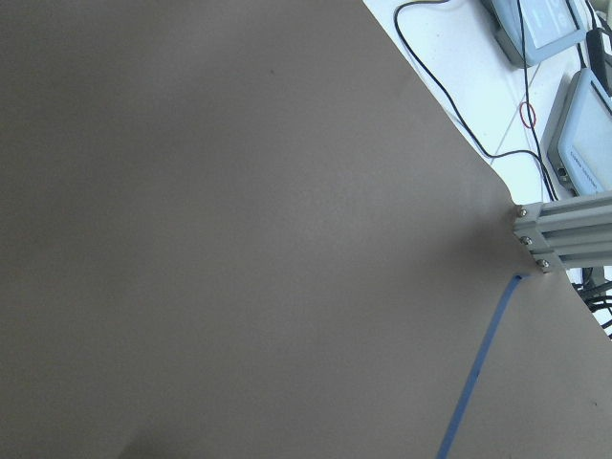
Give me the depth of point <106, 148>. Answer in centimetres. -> 22.8 centimeters
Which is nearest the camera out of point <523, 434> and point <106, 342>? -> Point <106, 342>
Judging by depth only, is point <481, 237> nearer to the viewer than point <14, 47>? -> No
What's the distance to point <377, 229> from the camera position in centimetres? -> 32.5 centimeters
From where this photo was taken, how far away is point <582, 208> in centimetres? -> 36.7 centimeters
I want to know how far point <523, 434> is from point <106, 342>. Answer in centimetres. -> 35.6 centimeters
